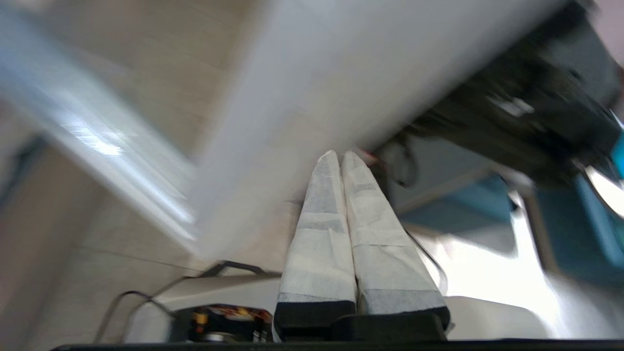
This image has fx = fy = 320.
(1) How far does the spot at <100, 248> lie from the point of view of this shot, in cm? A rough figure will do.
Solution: 105 cm
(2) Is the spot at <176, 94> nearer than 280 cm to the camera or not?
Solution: yes
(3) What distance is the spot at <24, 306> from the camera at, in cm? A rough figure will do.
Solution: 67 cm
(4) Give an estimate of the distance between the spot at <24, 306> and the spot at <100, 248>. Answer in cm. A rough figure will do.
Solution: 39 cm
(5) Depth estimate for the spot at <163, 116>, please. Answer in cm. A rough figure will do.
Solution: 138 cm
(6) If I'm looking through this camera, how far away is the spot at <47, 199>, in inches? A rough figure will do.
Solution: 28 in
